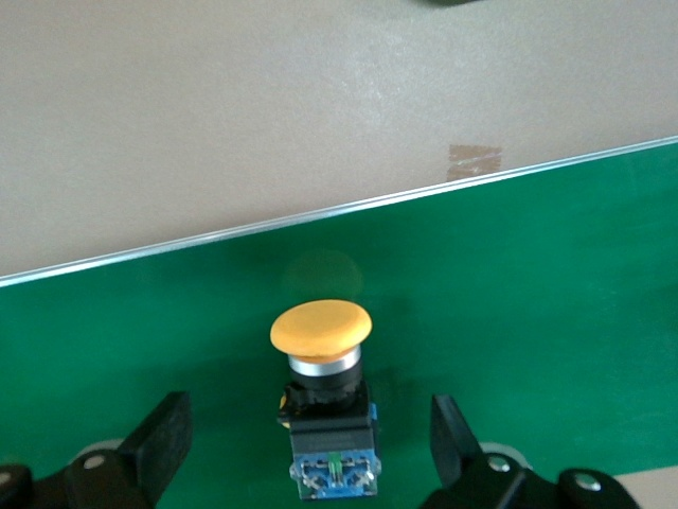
**Question:** The dark green belt @ 552,309: how far in front of the fingers, along the direction the hand points? (in millimeters) No need to be exact. Leave out the unit.
**Answer:** 12

**Question:** From the end effector's own viewpoint, up or down to point at the dark green belt @ 552,309?
**Answer:** up

**Question:** Could you estimate how far the yellow-capped button @ 323,408 is from the fingertips of the gripper? (in millimeters) No need to be exact. Leave out the unit.
**Answer:** 11

**Question:** Horizontal alignment with the dark green belt @ 552,309 requires moving which way, left or right?
**Answer:** right

